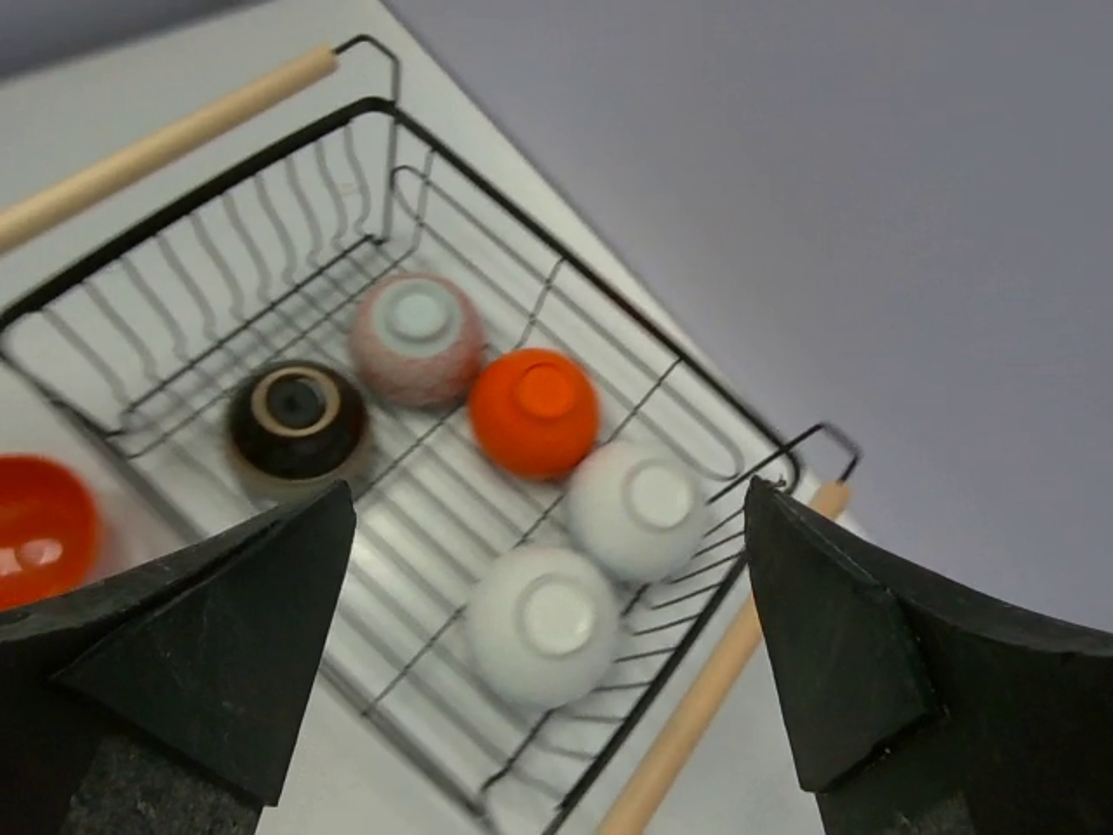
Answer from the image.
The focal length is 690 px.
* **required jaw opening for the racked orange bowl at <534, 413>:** 10.8 centimeters
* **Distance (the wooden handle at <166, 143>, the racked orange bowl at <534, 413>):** 29.3 centimeters
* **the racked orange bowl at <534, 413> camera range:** 52.2 centimeters
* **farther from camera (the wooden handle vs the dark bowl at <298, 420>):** the dark bowl
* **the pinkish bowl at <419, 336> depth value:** 52.5 centimeters
